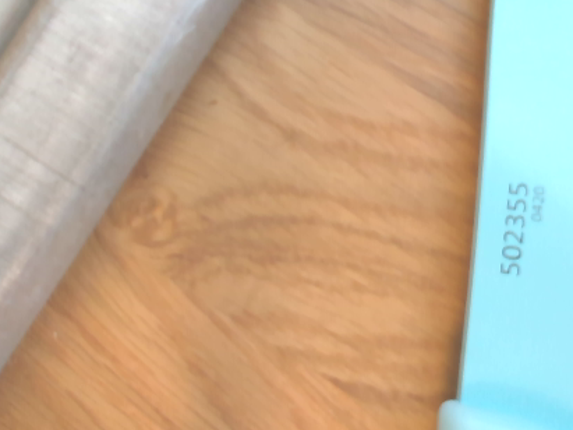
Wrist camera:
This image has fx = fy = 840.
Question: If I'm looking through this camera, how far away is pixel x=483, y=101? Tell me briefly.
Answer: It's 5.8 inches away.

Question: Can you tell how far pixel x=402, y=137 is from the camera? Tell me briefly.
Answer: Its depth is about 5.8 inches.

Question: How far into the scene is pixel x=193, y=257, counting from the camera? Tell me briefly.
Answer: Its depth is about 5.7 inches.

